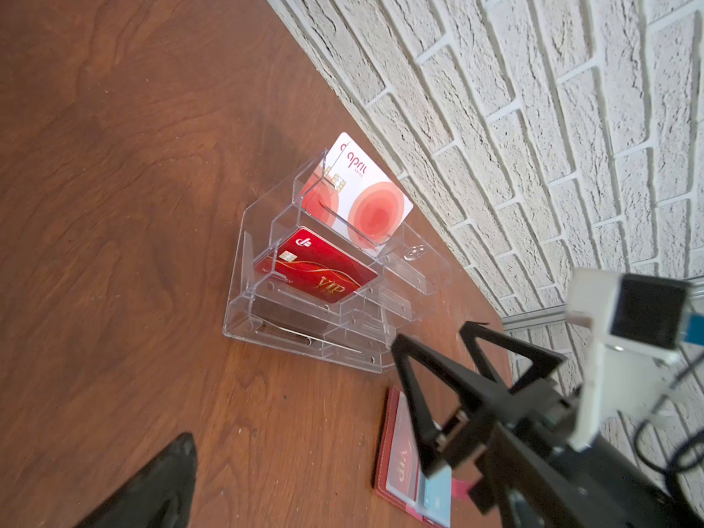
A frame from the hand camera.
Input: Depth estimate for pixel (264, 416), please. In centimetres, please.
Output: 21.8
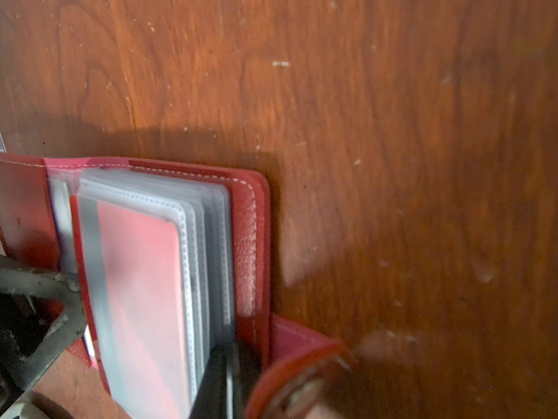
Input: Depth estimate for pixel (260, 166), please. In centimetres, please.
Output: 8.4
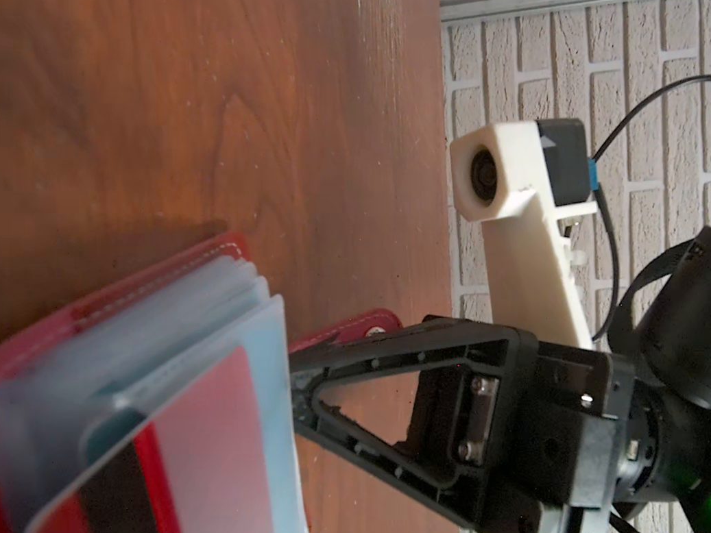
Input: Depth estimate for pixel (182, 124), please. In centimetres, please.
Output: 12.9
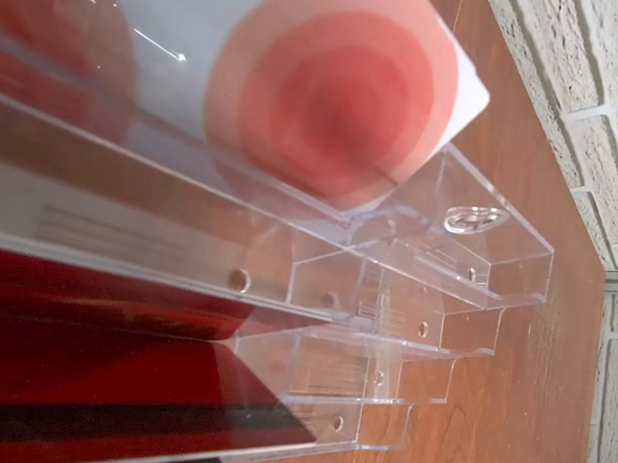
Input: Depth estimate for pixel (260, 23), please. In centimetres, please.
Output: 8.1
